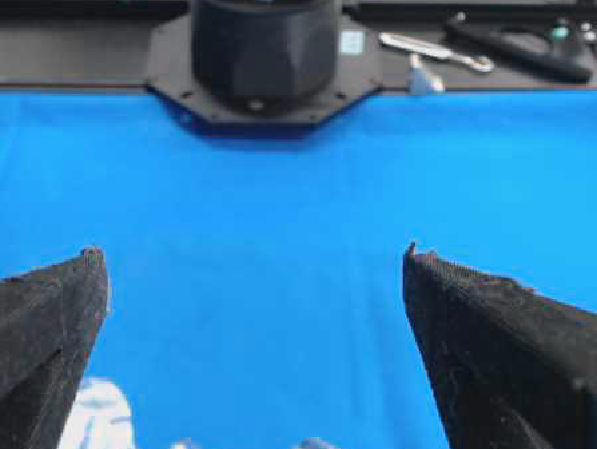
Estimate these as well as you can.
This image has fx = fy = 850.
Q: Give the pixel coordinates of the metal wrench.
A: 440,52
Q: Point to the black frame rail, then give the depth in centimetres.
A: 2,52, 81.3 centimeters
